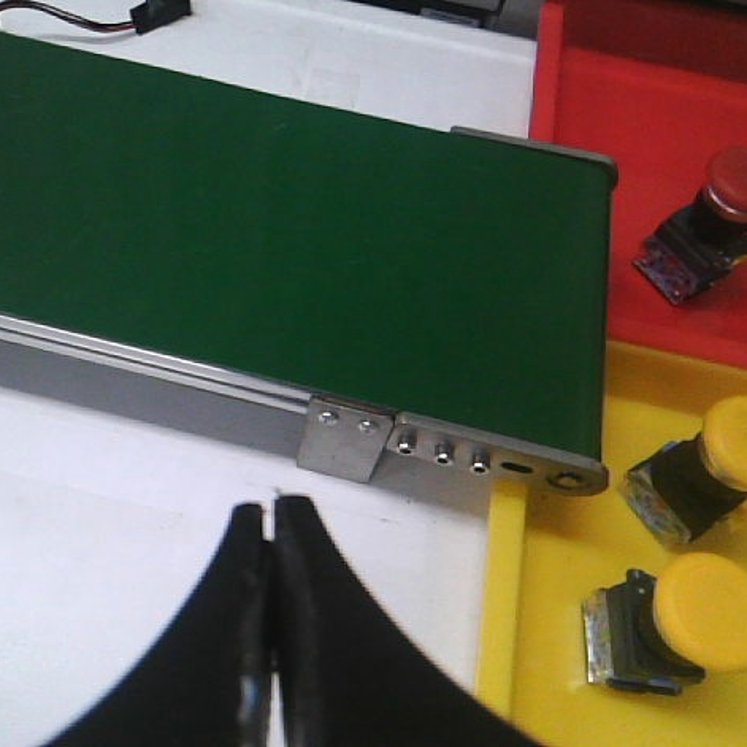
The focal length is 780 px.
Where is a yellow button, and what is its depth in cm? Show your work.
Location: (709, 608)
Endpoints: (684, 657), (742, 570)
Size in pixels = √((742 − 684)² + (657 − 570)²) = 105 px
Actual size ≈ 3.6 cm
Distance = focal length × actual size / size in pixels = 780 × 3.6 / 105 = 26.7 cm
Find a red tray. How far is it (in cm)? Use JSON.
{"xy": [654, 81], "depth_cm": 48.8}
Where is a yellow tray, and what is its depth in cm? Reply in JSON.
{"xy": [559, 547], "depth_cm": 33.9}
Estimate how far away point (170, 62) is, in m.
0.479
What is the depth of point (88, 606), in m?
0.319
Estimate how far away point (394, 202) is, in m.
0.342
